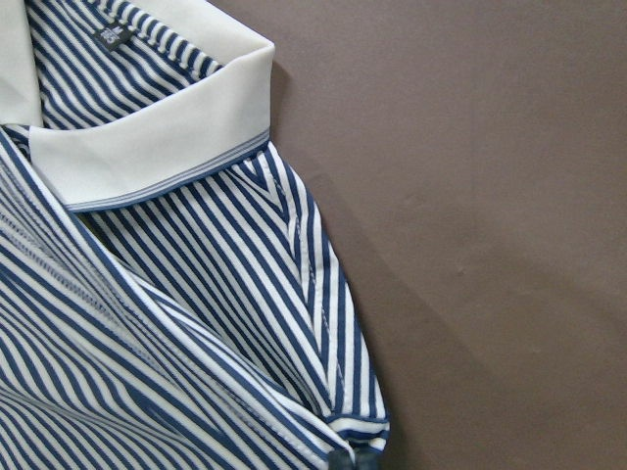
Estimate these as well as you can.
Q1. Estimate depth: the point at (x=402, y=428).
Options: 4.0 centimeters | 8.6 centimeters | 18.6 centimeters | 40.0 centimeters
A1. 18.6 centimeters

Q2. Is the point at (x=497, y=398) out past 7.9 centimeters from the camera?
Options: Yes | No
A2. Yes

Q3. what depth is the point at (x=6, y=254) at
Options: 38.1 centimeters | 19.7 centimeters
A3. 19.7 centimeters

